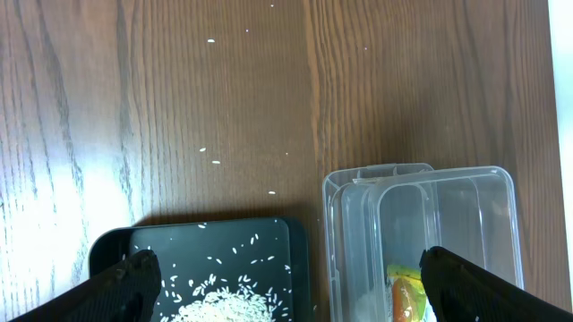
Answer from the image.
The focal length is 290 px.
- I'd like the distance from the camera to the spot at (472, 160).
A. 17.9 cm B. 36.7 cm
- B. 36.7 cm
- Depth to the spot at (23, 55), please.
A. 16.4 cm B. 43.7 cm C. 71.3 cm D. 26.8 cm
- D. 26.8 cm
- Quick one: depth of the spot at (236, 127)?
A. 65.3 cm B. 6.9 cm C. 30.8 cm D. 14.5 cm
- C. 30.8 cm
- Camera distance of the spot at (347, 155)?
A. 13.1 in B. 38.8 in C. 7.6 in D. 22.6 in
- A. 13.1 in
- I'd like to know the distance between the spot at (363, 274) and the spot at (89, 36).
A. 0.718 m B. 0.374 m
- B. 0.374 m
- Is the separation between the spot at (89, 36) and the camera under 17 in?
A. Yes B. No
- A. Yes
